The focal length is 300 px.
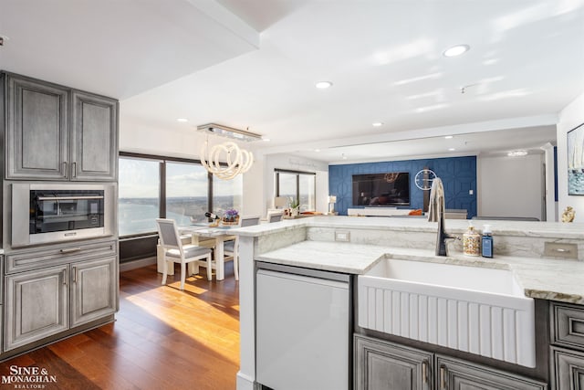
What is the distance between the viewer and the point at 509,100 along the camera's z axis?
352 cm

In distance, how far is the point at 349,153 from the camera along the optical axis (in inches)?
329

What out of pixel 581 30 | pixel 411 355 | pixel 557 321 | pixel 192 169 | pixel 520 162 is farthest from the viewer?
pixel 520 162

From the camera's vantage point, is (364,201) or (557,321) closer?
(557,321)

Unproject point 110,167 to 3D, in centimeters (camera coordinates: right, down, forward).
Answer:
(-170, -26, 278)

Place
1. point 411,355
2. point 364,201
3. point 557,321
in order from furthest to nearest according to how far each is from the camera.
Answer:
1. point 364,201
2. point 411,355
3. point 557,321

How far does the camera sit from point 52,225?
2402 millimetres

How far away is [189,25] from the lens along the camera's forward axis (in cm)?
160

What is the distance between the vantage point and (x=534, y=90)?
316 centimetres

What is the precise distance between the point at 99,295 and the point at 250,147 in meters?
4.46

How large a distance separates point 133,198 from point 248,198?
241 centimetres

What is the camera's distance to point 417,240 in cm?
187

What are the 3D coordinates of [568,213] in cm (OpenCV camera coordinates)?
(311, 21, 334)

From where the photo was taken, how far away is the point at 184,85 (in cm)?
295

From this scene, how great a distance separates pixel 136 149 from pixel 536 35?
4.84 metres

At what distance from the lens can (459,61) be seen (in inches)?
95.7

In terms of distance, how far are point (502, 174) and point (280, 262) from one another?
28.2 feet

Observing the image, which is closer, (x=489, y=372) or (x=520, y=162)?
(x=489, y=372)

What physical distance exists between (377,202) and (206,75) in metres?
7.94

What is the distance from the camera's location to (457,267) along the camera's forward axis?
160 cm

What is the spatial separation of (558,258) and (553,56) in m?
1.78

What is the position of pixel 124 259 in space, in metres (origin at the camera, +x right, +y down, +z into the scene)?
(-2.72, 1.05, 4.82)
